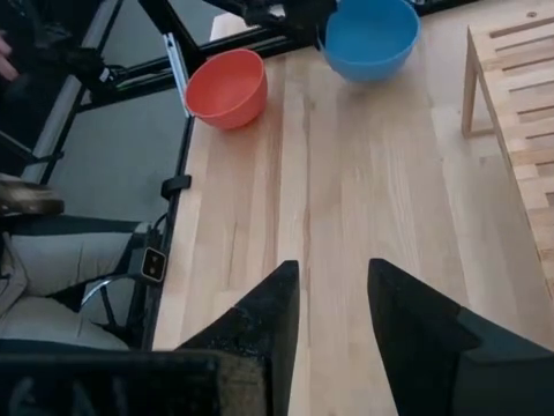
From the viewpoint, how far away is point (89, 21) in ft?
10.314

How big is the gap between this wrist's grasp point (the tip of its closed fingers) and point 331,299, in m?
0.375

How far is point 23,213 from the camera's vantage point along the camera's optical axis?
3.042 feet

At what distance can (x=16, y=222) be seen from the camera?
0.908m

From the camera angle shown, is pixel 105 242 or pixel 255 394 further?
pixel 105 242

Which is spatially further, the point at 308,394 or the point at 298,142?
the point at 298,142

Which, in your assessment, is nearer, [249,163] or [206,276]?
[206,276]

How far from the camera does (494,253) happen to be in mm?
417

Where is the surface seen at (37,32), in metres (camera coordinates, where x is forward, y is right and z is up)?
(0.690, -0.433, 0.317)

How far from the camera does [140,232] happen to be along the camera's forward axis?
911mm

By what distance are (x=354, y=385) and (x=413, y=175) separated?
28.0cm

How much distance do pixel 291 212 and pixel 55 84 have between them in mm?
2852

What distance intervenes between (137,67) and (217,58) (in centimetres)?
27.9

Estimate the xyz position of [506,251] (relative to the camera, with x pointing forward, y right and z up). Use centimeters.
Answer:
(41.4, 26.5, -5.0)

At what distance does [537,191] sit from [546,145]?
1.72 inches

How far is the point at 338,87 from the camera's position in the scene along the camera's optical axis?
0.630 m

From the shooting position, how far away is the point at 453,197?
467mm

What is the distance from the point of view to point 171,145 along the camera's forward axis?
2048 millimetres

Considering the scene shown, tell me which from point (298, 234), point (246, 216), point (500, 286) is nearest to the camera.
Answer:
point (500, 286)

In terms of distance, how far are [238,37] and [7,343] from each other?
79.5 cm

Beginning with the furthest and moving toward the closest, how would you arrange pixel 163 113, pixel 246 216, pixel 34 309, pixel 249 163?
1. pixel 163 113
2. pixel 34 309
3. pixel 249 163
4. pixel 246 216

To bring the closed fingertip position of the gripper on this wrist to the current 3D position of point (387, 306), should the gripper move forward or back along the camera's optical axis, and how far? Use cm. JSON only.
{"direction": "back", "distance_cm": 2.2}

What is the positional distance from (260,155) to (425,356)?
571 mm

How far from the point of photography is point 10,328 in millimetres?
810

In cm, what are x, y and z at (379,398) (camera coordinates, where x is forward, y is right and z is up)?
(39.6, 11.2, -20.7)

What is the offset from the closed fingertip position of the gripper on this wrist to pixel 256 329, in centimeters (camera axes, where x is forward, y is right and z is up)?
(-4.4, -1.9, -0.2)

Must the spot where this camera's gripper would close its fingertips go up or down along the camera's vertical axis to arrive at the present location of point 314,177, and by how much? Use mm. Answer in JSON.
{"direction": "up", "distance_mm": 65}
